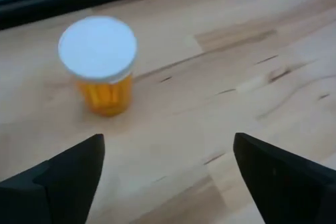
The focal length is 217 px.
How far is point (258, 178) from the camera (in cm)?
8.5
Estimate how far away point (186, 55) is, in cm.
21.1
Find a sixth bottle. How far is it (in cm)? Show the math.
Location: (99, 63)
Edge pixels: (77, 79), (136, 45)
Span in the image = √((136 - 77)² + (79 - 45)²) = 68 px
True span ≈ 3.9 cm
Depth = focal length × true span / span in the image = 217 × 3.9 / 68 = 12.4 cm
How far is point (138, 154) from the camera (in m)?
0.167
